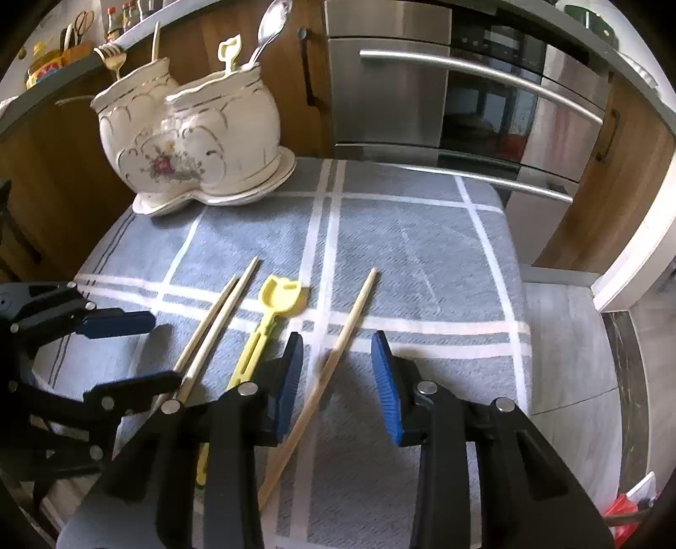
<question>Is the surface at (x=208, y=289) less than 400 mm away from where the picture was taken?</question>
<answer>yes</answer>
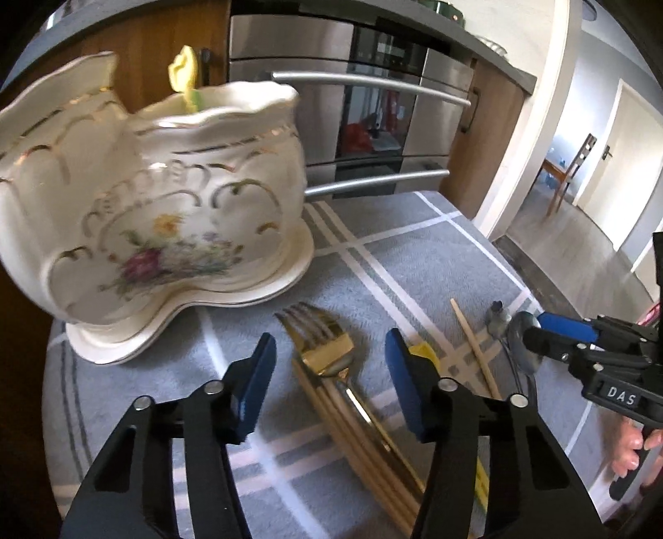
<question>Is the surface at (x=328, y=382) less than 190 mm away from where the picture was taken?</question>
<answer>yes</answer>
